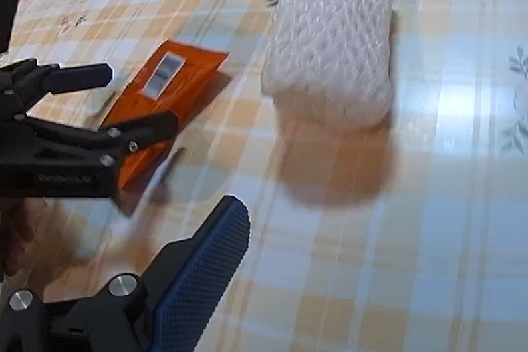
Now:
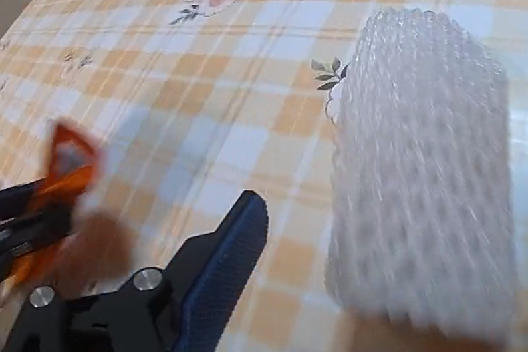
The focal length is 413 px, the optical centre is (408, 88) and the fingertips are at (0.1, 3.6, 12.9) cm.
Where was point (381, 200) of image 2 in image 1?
[295, 27]
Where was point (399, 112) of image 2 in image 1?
out of view
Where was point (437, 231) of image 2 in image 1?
[328, 37]
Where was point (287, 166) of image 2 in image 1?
[244, 54]
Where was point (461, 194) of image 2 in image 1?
[348, 27]
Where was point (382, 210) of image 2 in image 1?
[295, 32]
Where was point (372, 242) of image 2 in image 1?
[288, 48]
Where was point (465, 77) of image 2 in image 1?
out of view
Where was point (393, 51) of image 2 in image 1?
out of view
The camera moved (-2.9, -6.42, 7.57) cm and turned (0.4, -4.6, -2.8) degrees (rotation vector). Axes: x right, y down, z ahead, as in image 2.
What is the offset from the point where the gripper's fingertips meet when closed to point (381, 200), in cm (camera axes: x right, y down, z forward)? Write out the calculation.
Same point in image 1: (295, 27)
Lens distortion: small
Corrected for the turn = (295, 27) rotated by (-0.4, 4.6, 2.8) degrees = (333, 26)
Disparity in y = 26 − 200 = -174 px
Pixels from centre = 26 − 88 = -62 px
Depth = (focal length × move down − pixels from centre × move ahead) / disparity = (413 × (-6.42) − (-62) × 7.57) / (-174) = (-2651.46 − (-469.34)) / (-174) = -2182.12 / (-174) = 12.5 cm
Right of the camera = (x − centre x) × depth / focal length = (381 − 408) × 12.5 / 413 = -0.8 cm
Down from the camera = (y − centre y) × depth / focal length = (200 − 88) × 12.5 / 413 = 3.4 cm
From the fingertips = (right, down, depth) − fingertips = (-0.8, 3.4, 12.5) − (0.1, 3.6, 12.9) = (-0.9, -0.2, -0.4) cm
Between the fingers? yes
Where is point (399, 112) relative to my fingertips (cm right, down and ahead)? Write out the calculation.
Same point in image 1: out of view, so can't triangulate
Estimated depth ≈ 13.7 cm
Right of the camera = (x − centre x) × depth / focal length = (399 − 408) × 13.7 / 413 = -0.3 cm
Down from the camera = (y − centre y) × depth / focal length = (112 − 88) × 13.7 / 413 = 0.8 cm
From the fingertips = (right, down, depth) − fingertips = (-0.3, 0.8, 13.7) − (0.1, 3.6, 12.9) = (-0.4, -2.8, 0.8) cm
Between the fingers? no
